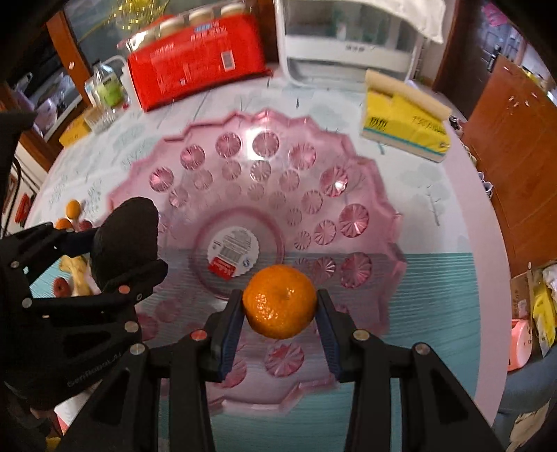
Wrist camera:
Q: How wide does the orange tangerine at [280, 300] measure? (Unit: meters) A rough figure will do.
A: ~0.04 m.
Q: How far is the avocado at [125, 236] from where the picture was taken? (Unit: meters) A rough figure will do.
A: ~0.12 m.
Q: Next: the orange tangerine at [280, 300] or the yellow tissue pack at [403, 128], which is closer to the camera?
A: The orange tangerine.
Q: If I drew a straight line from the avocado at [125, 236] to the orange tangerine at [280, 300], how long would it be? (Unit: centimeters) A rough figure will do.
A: ~11 cm.
